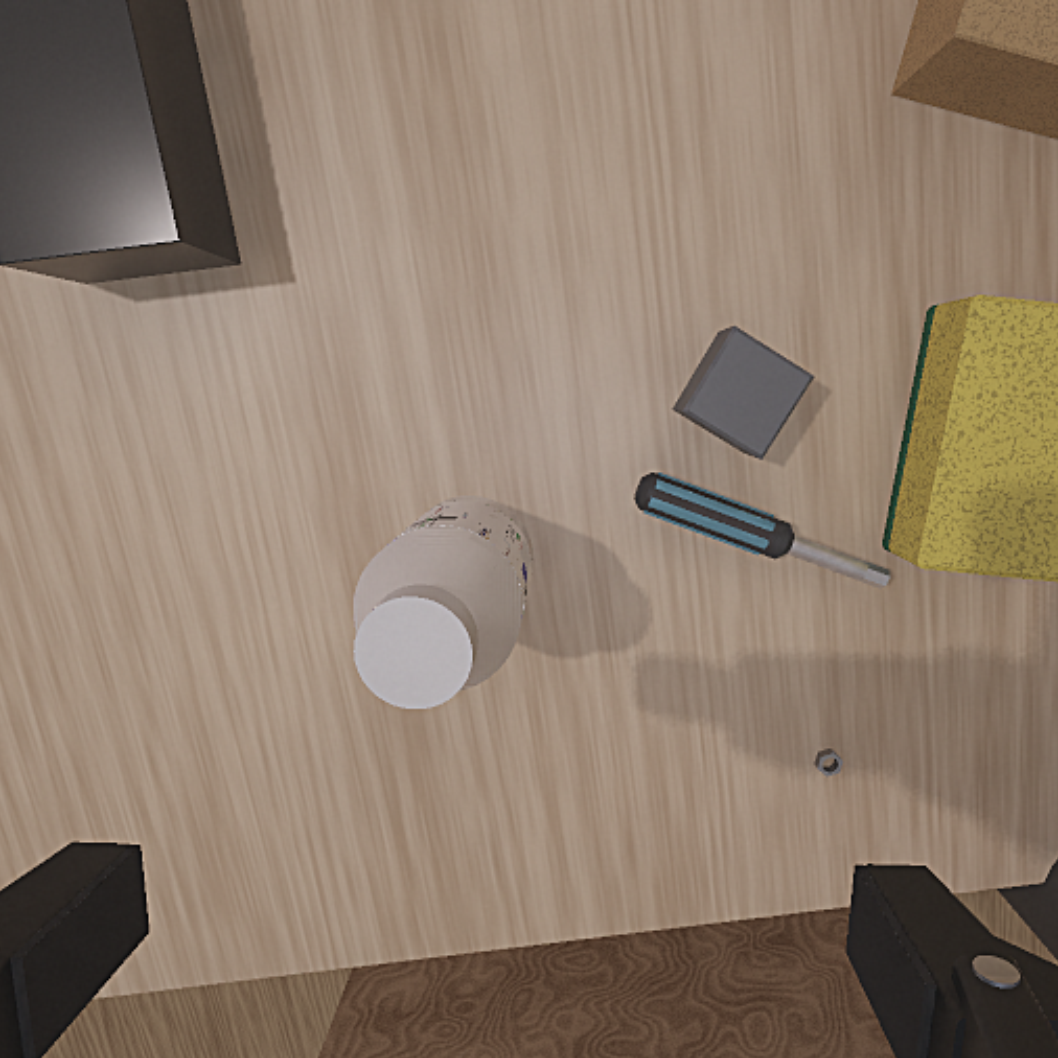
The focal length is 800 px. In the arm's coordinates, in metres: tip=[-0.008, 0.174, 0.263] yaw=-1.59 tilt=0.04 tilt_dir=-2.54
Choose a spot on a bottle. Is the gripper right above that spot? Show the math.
Bottle: at (442, 603)
Spot straight below the gripper: (545, 569)
Offset right in the image ≈ -0.022 m
Offset up in the image ≈ 0.018 m (measured parallel to the ground, though from here the point appears below the landing spot)
Image right, in the arm's axes = (cos(yaw), sin(yaw)) = (cos(-1.59), sin(-1.59)) = (-0.019, -1.000)
Image up, in the arm's axes = (-sin(yaw), cos(yaw)) = (1.000, -0.019)
Move = offset right × image right + offset up × image up = -0.022 × (-0.019, -1.000) + 0.018 × (1.000, -0.019) = (0.018, 0.022) m
Goal = tip + move = (-0.008, 0.174) + (0.018, 0.022) = (0.010, 0.196) m
Length of the move = √(0.018² + 0.022²) = 0.028 m
Lined up (within 0.02 m)? 0.028 ≥ 0.02, so no
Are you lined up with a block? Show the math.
Block: at (743, 392)
Spot straight below the gripper: (545, 569)
Offset right in the image ≈ 0.067 m
Offset up in the image ≈ 0.071 m
Image right, in the arm's axes = (cos(yaw), sin(yaw)) = (cos(-1.59), sin(-1.59)) = (-0.019, -1.000)
Image up, in the arm's axes = (-sin(yaw), cos(yaw)) = (1.000, -0.019)
Move = offset right × image right + offset up × image up = 0.067 × (-0.019, -1.000) + 0.071 × (1.000, -0.019) = (0.070, -0.068) m
Goal = tip + move = (-0.008, 0.174) + (0.070, -0.068) = (0.062, 0.106) m
Length of the move = √(0.070² + (-0.068)²) = 0.098 m
Lined up (within 0.02 m)? 0.098 ≥ 0.02, so no
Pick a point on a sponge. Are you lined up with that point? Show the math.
Sponge: at (1010, 435)
Spot straight below the gripper: (545, 569)
Offset right in the image ≈ 0.158 m
Offset up in the image ≈ 0.059 m
Image right, in the arm's axes = (cos(yaw), sin(yaw)) = (cos(-1.59), sin(-1.59)) = (-0.019, -1.000)
Image up, in the arm's axes = (-sin(yaw), cos(yaw)) = (1.000, -0.019)
Move = offset right × image right + offset up × image up = 0.158 × (-0.019, -1.000) + 0.059 × (1.000, -0.019) = (0.056, -0.159) m
Goal = tip + move = (-0.008, 0.174) + (0.056, -0.159) = (0.048, 0.015) m
Length of the move = √(0.056² + (-0.159)²) = 0.169 m
Lined up (within 0.02 m)? 0.169 ≥ 0.02, so no
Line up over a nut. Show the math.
Nut: at (831, 768)
Spot straight below the gripper: (545, 569)
Offset right in the image ≈ 0.122 m
Offset up in the image ≈ -0.083 m
Image right, in the arm's axes = (cos(yaw), sin(yaw)) = (cos(-1.59), sin(-1.59)) = (-0.019, -1.000)
Image up, in the arm's axes = (-sin(yaw), cos(yaw)) = (1.000, -0.019)
Move = offset right × image right + offset up × image up = 0.122 × (-0.019, -1.000) + (-0.083) × (1.000, -0.019) = (-0.085, -0.120) m
Goal = tip + move = (-0.008, 0.174) + (-0.085, -0.120) = (-0.093, 0.054) m
Length of the move = √((-0.085)² + (-0.120)²) = 0.147 m
Lined up already (within 0.02 m)? 0.147 ≥ 0.02, so no
